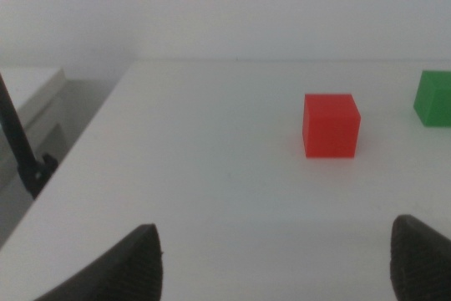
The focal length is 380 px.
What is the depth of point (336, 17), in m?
0.596
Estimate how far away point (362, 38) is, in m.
0.613
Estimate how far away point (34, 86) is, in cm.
53.8
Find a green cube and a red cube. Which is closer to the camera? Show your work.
Green cube: pixel (447, 99), depth ~ 42.7 cm
Red cube: pixel (331, 125), depth ~ 37.4 cm
Compare the depths: 37.4 < 42.7
Closer to the camera: red cube
